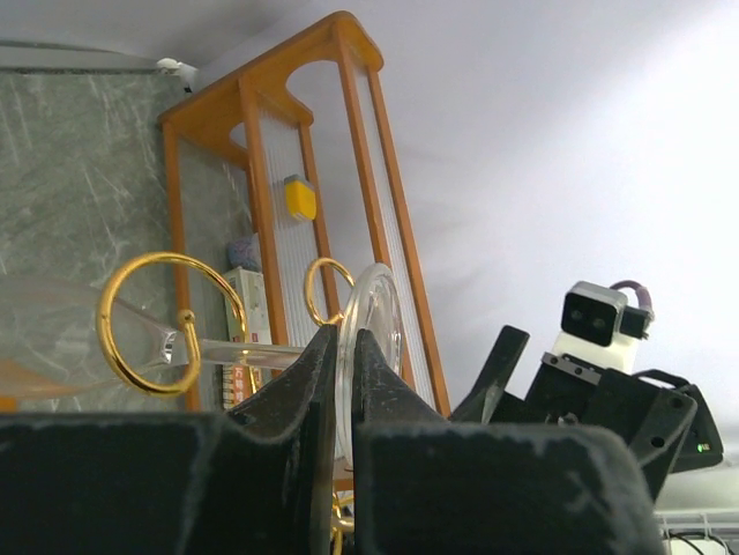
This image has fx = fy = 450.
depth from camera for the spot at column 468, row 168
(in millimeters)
approx. 671 mm
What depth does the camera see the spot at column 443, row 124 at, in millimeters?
approx. 657 mm
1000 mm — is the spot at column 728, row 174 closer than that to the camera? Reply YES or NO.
YES
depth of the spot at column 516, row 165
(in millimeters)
approx. 652 mm
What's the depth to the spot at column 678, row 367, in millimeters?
approx. 720 mm
